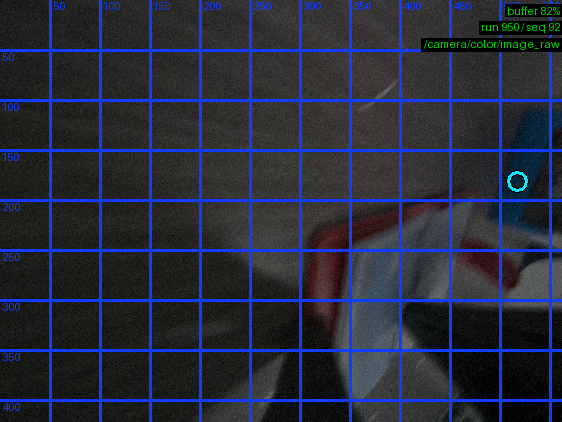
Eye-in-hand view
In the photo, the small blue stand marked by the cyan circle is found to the right of the gripper.
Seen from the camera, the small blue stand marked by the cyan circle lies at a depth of 226 mm.
